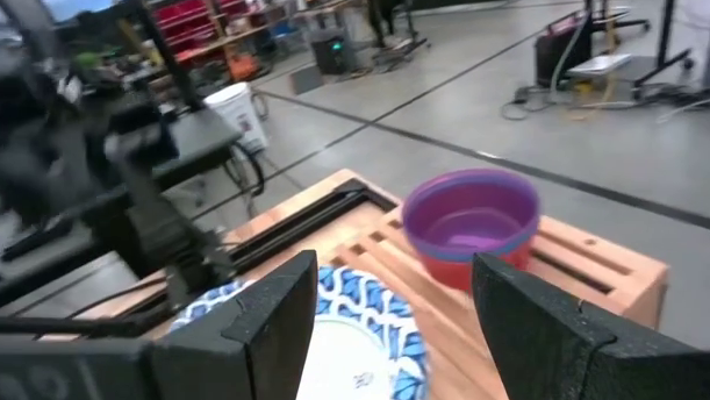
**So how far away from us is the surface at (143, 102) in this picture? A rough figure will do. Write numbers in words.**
thirty-five centimetres

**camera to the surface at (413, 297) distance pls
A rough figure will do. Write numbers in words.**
thirty-four centimetres

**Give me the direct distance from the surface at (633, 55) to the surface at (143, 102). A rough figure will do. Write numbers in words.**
three hundred seventy-nine centimetres

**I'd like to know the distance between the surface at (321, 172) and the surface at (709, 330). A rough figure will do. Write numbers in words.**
two hundred forty-two centimetres

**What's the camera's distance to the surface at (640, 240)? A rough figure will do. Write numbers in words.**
one hundred sixty-three centimetres

